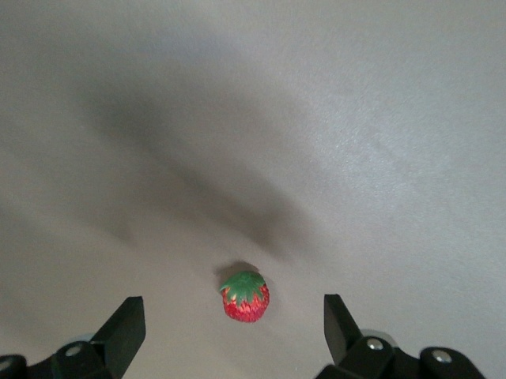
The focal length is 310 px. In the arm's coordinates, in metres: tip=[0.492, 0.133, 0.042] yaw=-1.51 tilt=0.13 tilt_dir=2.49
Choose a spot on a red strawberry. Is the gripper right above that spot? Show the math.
Red strawberry: pixel (245, 291)
Going straight down, the gripper lands at: (244, 264)
Gap right in the picture ~ 0.001 m
Gap up in the picture ~ -0.015 m
Picture right, in the arm's axes = (cos(yaw), sin(yaw)) = (cos(-1.51), sin(-1.51)) = (0.061, -0.998)
Picture up, in the arm's axes = (-sin(yaw), cos(yaw)) = (0.998, 0.061)
Move = gap right * picture right + gap up * picture up = 0.001 * (0.061, -0.998) + (-0.015) * (0.998, 0.061) = (-0.015, -0.002) m
New position = tip + move = (0.492, 0.133) + (-0.015, -0.002) = (0.477, 0.131) m
Length of the move = sqrt((-0.015)**2 + (-0.002)**2) = 0.015 m
Lined up (within 0.02 m)? 0.015 < 0.02, so yes
